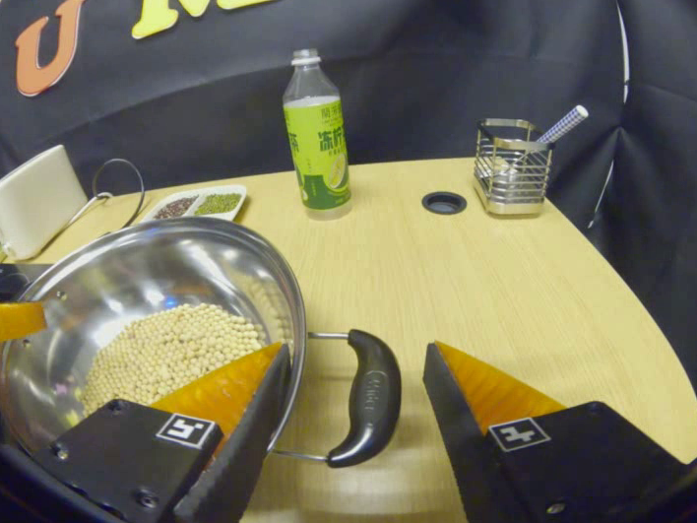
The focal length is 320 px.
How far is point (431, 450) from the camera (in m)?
0.133
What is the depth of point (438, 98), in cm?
55.2
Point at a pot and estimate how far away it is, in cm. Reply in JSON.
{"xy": [159, 280], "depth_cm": 23.7}
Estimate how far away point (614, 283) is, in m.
0.222
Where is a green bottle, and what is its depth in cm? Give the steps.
Location: (317, 143)
Edges: (287, 132), (344, 126)
Size in pixels = √((344 - 287)² + (132 - 126)²) = 57 px
True size ≈ 6.0 cm
Depth = focal length × true size / size in pixels = 320 × 6.0 / 57 = 33.7 cm
